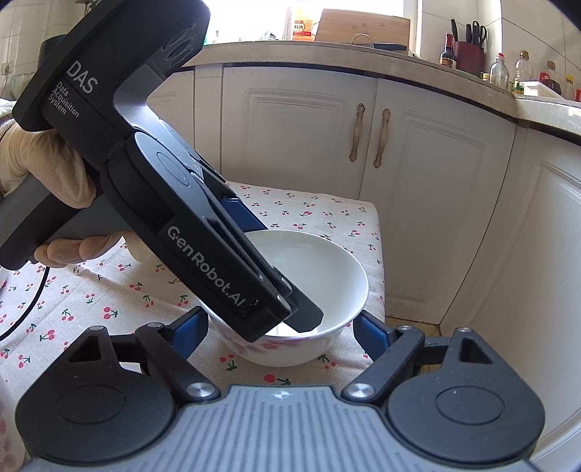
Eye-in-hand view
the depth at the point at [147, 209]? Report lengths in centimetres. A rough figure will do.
7cm.

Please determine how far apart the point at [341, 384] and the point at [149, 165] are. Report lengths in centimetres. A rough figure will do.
16cm or so.

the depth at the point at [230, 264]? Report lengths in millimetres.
Depth: 83mm.

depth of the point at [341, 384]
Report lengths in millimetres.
That's 153mm.

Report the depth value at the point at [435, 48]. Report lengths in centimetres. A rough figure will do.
Its depth is about 68cm.

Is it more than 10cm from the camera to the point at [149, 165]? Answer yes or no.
No.

